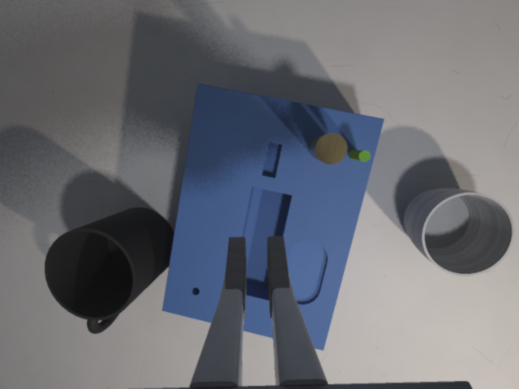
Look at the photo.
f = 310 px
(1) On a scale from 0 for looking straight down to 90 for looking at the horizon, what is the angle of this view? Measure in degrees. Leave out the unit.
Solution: 11
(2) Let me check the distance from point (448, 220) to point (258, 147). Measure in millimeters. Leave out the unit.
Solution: 218
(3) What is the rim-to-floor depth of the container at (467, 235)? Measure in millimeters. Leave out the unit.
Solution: 56
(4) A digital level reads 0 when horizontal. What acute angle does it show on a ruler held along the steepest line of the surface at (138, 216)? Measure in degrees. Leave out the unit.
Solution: 90
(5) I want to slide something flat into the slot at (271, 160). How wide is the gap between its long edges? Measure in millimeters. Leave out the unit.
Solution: 12
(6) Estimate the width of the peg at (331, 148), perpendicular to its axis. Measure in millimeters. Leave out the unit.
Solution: 20
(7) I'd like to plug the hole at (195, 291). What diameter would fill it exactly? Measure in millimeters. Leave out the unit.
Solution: 8
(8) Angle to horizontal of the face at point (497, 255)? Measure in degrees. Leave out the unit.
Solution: 88
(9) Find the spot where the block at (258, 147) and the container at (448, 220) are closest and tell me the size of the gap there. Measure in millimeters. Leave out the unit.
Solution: 59
